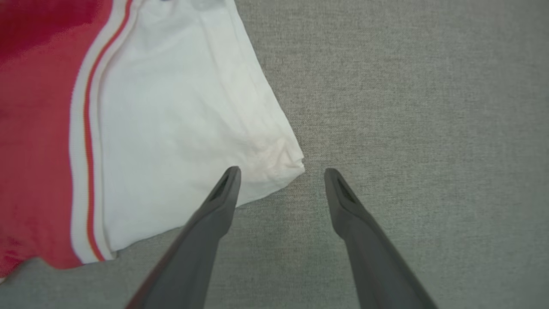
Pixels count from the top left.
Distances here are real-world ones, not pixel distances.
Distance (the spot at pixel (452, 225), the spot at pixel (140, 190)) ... 7 inches
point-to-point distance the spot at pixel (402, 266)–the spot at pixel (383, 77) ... 4 inches
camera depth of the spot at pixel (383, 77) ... 5 inches
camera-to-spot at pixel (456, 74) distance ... 5 inches
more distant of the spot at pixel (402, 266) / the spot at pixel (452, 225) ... the spot at pixel (452, 225)
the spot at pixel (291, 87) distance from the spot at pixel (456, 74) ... 4 inches
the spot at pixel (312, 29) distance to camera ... 5 inches
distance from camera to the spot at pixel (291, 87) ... 5 inches
